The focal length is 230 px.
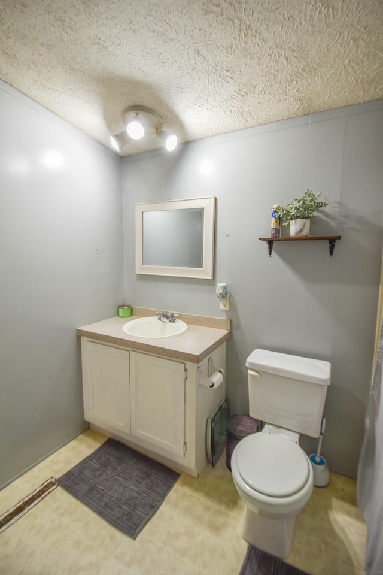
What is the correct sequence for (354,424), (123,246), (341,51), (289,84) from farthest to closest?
(123,246), (354,424), (289,84), (341,51)

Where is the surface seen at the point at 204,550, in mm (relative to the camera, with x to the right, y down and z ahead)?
(65, 1264, 1116)

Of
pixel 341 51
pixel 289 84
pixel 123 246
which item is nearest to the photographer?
pixel 341 51

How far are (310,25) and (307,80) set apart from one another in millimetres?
306

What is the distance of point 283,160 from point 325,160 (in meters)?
0.25

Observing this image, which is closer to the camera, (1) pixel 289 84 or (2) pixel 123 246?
(1) pixel 289 84

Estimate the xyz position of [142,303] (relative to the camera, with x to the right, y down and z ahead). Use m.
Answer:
(-0.46, 0.15, 2.18)

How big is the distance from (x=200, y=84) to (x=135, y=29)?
0.40 m

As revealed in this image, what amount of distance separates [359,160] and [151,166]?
4.96 ft

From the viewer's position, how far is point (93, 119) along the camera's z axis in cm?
159

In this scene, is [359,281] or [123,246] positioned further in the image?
[123,246]

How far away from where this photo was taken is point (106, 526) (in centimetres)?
121

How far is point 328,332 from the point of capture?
1.50 meters

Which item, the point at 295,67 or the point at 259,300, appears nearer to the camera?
the point at 295,67

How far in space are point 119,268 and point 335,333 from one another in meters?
1.81

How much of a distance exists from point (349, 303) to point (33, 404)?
2126 mm

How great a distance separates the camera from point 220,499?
1372 millimetres

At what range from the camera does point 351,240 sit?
1412 millimetres

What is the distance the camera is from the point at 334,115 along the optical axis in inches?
55.4

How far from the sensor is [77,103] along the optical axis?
56.9 inches

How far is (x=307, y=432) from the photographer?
53.7 inches

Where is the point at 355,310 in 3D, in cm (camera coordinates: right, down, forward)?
(101, 14, 143)

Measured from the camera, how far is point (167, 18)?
920 millimetres
